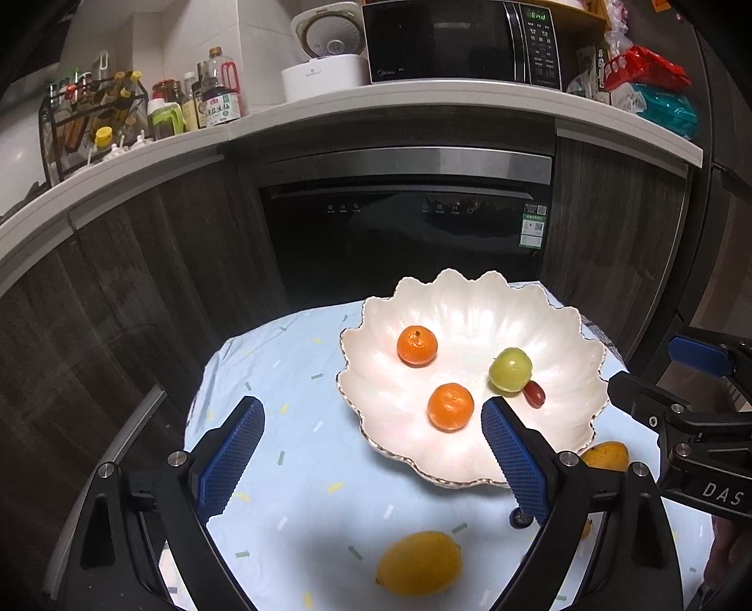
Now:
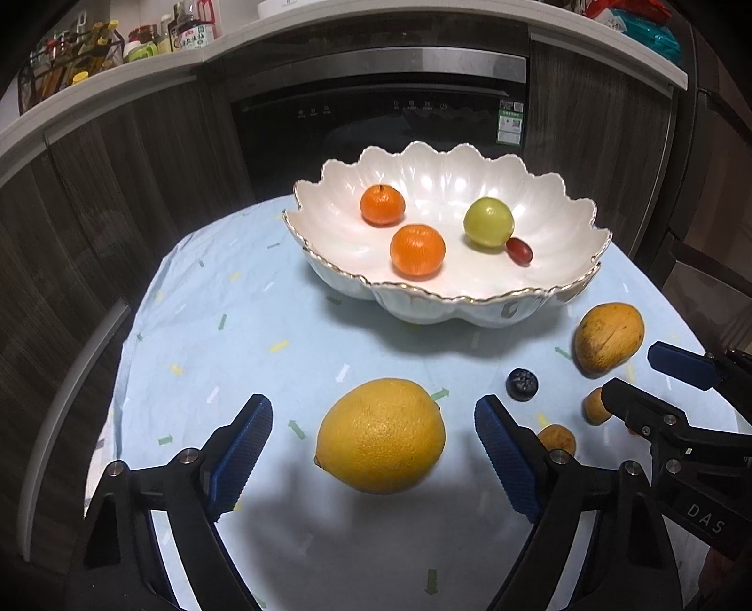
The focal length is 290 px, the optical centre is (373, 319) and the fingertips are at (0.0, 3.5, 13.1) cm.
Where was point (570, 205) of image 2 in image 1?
[583, 344]
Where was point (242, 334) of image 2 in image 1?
[301, 472]
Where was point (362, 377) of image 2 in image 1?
[403, 517]
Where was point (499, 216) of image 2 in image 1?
[520, 367]
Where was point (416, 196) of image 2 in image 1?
[448, 333]
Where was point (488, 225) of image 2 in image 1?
[510, 377]
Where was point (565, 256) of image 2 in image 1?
[573, 400]
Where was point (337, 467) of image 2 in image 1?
[391, 585]
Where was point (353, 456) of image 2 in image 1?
[401, 578]
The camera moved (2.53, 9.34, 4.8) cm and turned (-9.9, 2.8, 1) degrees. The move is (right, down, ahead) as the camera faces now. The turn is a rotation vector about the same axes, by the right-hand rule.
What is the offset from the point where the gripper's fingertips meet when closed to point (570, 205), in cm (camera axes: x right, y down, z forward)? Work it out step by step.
Match in image 1: (583, 344)
Lens distortion: too large to triangulate
Estimated depth ≈ 22.6 cm
Right of the camera ≈ 20.0 cm
Down from the camera ≈ -11.6 cm
Offset = (right, down, depth) - fingertips = (20.0, -11.6, 22.6) - (0.0, 3.5, 13.1) = (20.0, -15.1, 9.5) cm
Between the fingers? no
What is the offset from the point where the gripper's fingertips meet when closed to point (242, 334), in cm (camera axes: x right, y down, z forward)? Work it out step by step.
Match in image 1: (301, 472)
Lens distortion: too large to triangulate
Estimated depth ≈ 21.7 cm
Right of the camera ≈ -10.5 cm
Down from the camera ≈ 1.2 cm
Offset = (right, down, depth) - fingertips = (-10.5, 1.2, 21.7) - (0.0, 3.5, 13.1) = (-10.5, -2.3, 8.6) cm
Between the fingers? no
